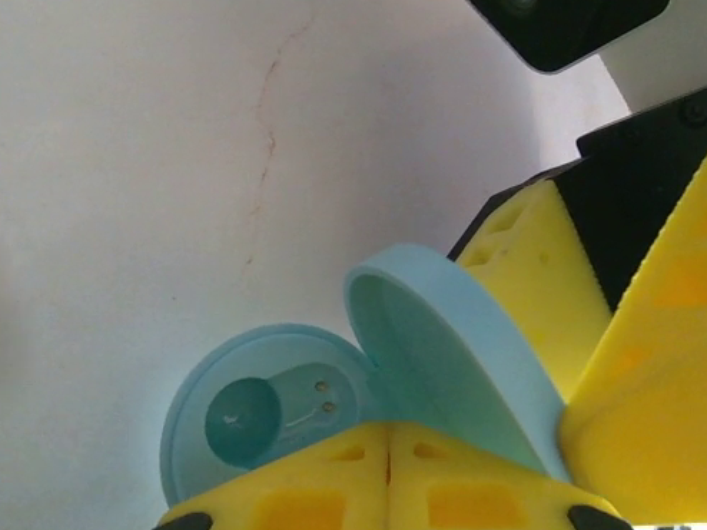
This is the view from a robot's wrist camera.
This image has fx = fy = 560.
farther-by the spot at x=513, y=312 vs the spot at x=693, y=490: 50 mm
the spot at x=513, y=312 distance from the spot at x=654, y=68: 74 mm
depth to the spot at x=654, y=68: 133 mm
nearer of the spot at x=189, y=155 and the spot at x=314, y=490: The spot at x=314, y=490
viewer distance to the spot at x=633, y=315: 76 mm
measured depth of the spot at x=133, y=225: 107 mm
